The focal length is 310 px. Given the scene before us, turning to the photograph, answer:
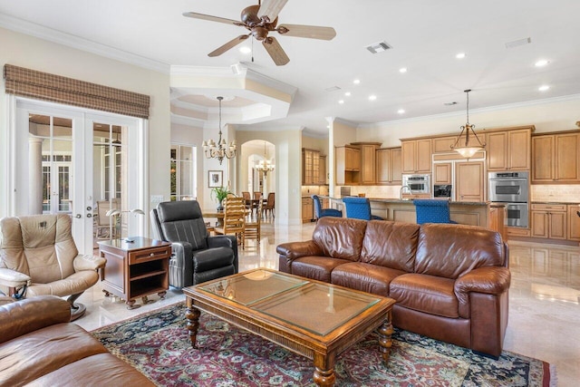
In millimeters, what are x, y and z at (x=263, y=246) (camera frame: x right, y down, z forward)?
(-541, 1083, 6340)

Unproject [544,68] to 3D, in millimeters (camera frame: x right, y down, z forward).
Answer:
(4000, -1968, 4926)

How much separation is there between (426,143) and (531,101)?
2.23m

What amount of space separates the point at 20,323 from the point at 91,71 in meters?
3.54

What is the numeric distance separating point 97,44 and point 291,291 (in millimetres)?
4011

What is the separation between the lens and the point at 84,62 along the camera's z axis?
404 cm

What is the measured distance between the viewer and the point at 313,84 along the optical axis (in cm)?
575

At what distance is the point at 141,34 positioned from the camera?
3838 millimetres

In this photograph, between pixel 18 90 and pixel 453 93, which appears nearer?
pixel 18 90

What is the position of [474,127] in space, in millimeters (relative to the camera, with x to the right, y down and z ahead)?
(4409, -1582, 7484)

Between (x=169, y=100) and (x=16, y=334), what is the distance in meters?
4.00

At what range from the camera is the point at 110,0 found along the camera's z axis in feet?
10.3

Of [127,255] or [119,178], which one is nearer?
[127,255]

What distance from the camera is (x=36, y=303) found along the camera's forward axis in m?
1.76

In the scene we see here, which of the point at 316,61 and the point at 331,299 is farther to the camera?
the point at 316,61

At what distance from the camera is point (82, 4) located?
319cm

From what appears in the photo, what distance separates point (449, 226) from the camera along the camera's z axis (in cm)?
303

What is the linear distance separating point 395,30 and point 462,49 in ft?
3.93

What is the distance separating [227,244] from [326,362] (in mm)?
2609

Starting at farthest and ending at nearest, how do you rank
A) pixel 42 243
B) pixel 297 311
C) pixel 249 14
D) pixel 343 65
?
pixel 343 65 > pixel 42 243 > pixel 249 14 > pixel 297 311

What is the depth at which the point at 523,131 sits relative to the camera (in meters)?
6.54

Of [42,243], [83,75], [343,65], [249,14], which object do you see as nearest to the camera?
[249,14]

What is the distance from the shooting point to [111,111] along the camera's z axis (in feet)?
13.8
